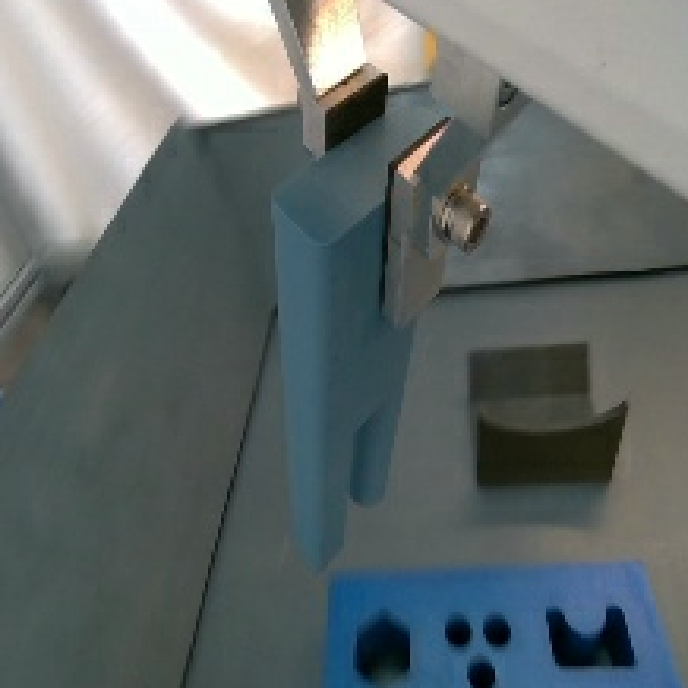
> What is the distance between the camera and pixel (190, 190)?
25.7 in.
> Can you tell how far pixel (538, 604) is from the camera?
13.5 in.
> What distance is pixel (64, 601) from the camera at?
14.5 in.
